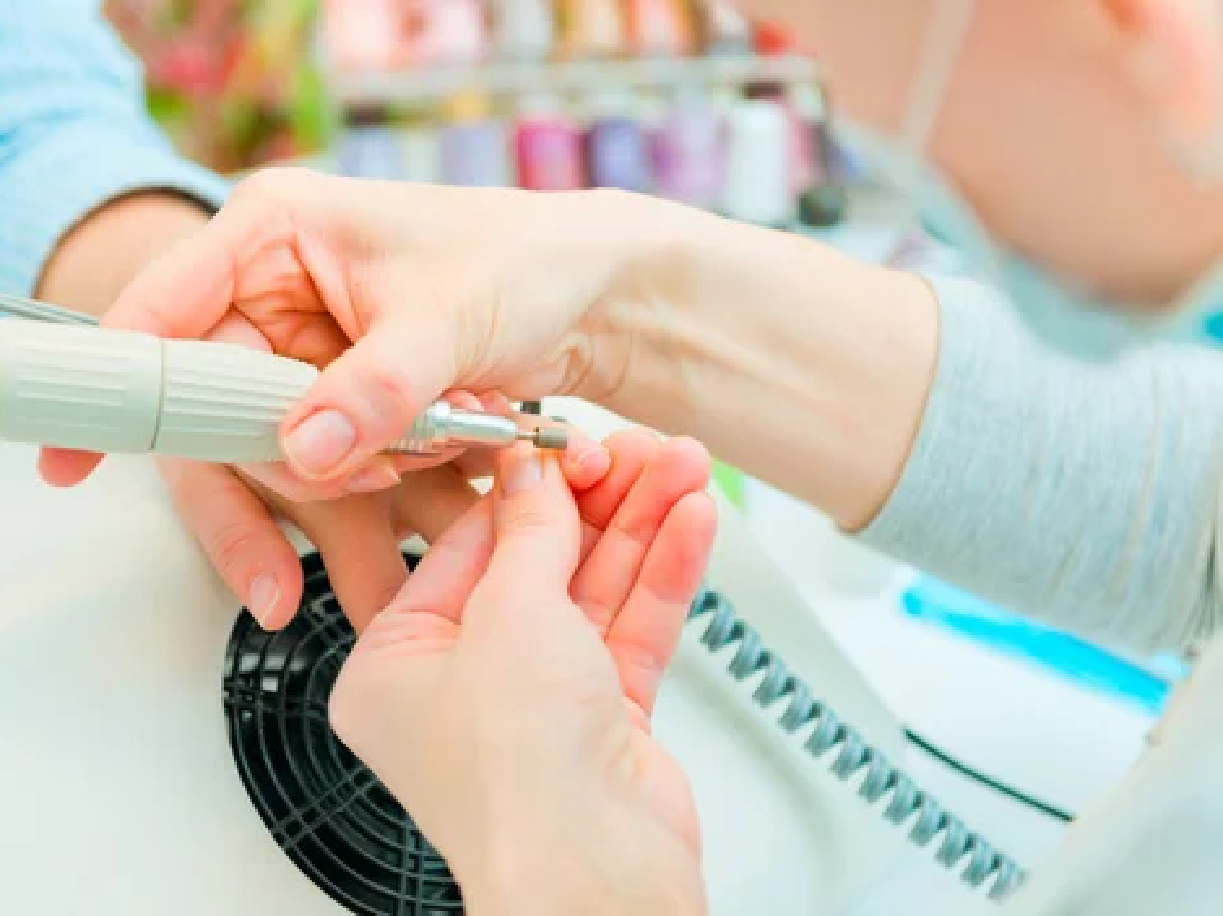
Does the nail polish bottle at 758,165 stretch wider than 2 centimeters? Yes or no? yes
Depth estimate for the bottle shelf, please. Looks like 113.5 centimeters.
